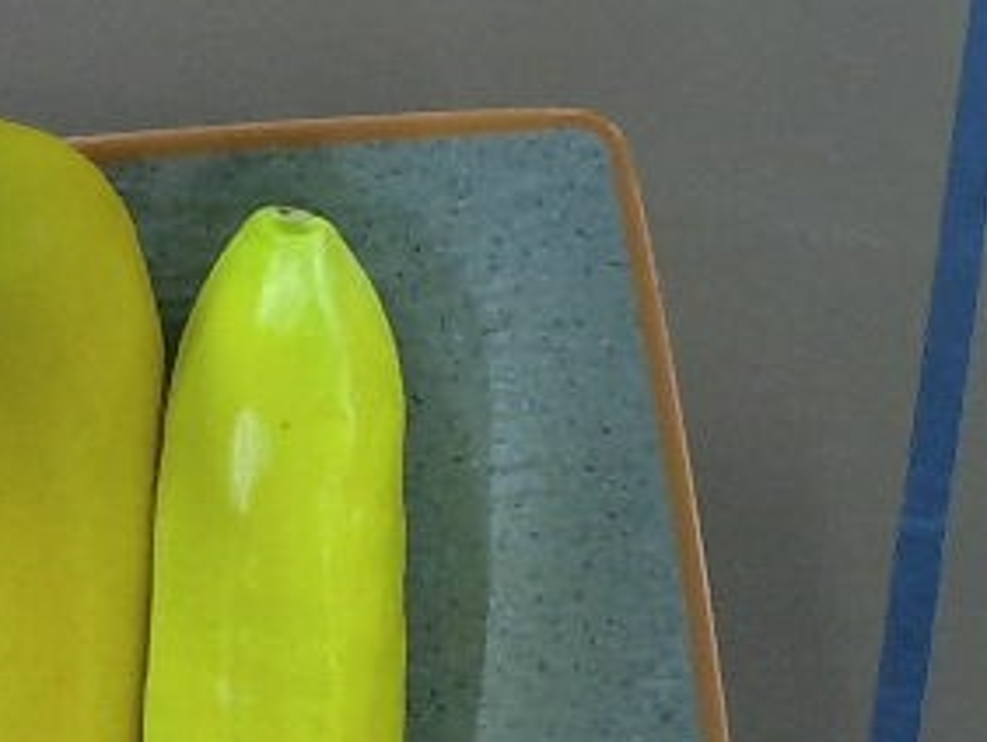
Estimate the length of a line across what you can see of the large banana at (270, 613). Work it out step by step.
Real size ≈ 3.8 cm
Edges: (154, 603), (404, 626)
Size in pixels = √((404 − 154)² + (626 − 603)²) = 251 px
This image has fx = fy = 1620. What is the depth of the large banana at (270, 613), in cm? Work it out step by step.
Depth = focal length × real size / size in pixels = 1620 × 3.8 / 251 = 24.5 cm
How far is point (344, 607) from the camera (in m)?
0.25
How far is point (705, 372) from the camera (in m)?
0.33
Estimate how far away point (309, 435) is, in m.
0.25
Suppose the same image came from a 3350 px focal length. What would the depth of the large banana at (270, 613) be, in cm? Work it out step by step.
Depth = focal length × real size / size in pixels = 3350 × 3.8 / 251 = 50.7 cm
